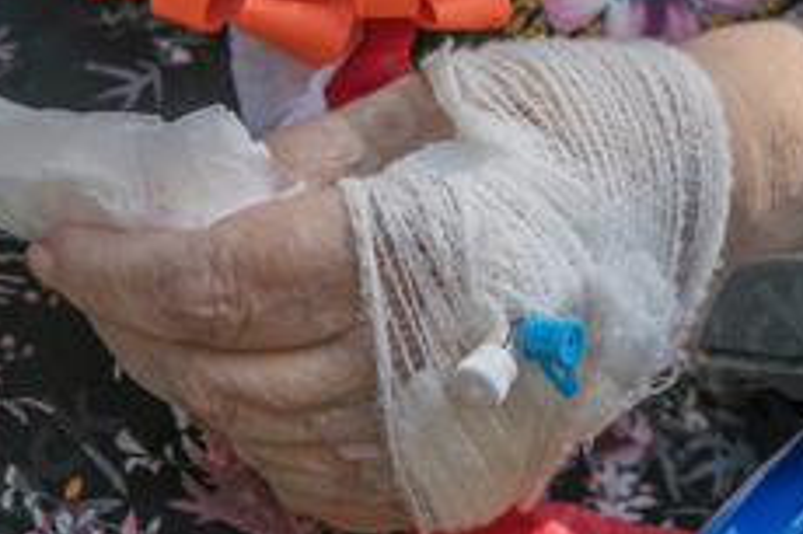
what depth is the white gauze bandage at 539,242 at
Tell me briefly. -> Along the camera's viewing axis, the white gauze bandage at 539,242 is 15.0 in out.
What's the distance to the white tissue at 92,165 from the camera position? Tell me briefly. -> Looking through the camera, the white tissue at 92,165 is about 15.2 in away.
